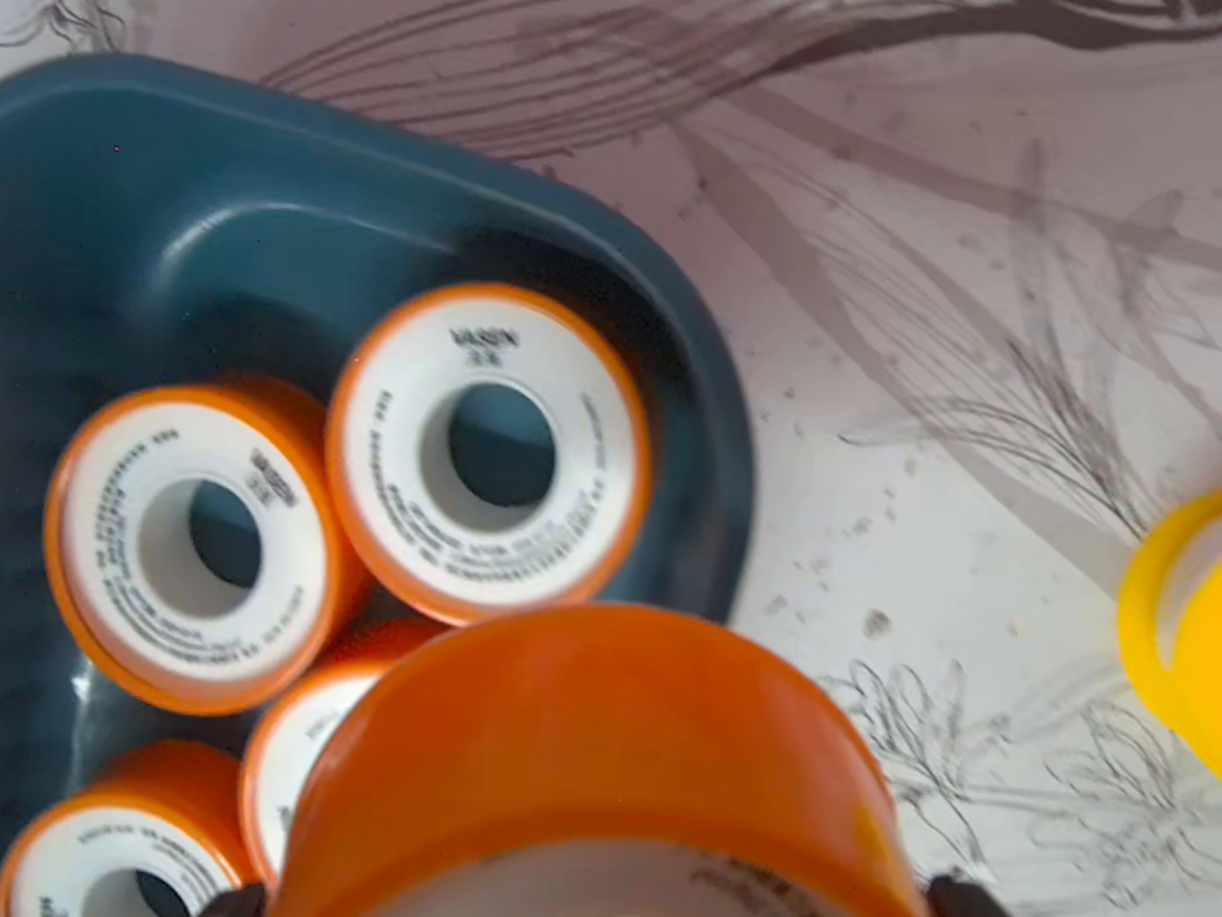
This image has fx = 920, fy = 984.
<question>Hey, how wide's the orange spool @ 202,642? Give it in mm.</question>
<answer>The orange spool @ 202,642 is approximately 61 millimeters in width.</answer>
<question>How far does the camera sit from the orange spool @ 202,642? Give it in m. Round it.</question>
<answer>The orange spool @ 202,642 sits 0.18 meters from the camera.</answer>
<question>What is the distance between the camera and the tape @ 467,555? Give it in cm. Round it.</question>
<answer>The camera sees the tape @ 467,555 at a depth of 18 centimeters.</answer>
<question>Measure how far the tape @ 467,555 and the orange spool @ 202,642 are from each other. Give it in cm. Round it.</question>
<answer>The distance from the tape @ 467,555 to the orange spool @ 202,642 is 6 centimeters.</answer>
